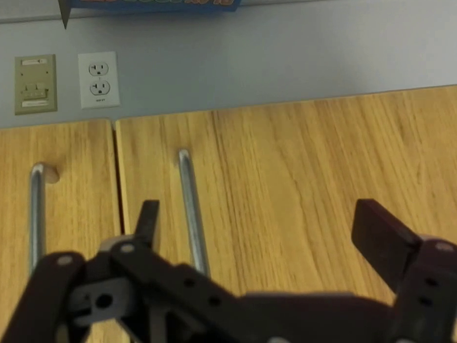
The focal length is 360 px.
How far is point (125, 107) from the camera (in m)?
0.63
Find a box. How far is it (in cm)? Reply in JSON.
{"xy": [154, 5], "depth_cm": 60.3}
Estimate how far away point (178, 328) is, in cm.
10.3
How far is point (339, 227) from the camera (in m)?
0.22
